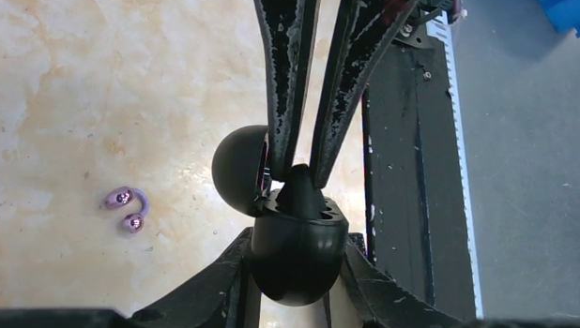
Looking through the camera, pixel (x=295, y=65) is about 8.4 cm away.
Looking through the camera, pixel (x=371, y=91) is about 40.1 cm away.
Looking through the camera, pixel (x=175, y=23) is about 32.3 cm away.
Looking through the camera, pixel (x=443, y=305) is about 35.6 cm away.
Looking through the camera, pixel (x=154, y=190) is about 27.5 cm away.
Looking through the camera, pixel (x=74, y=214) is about 24.8 cm away.
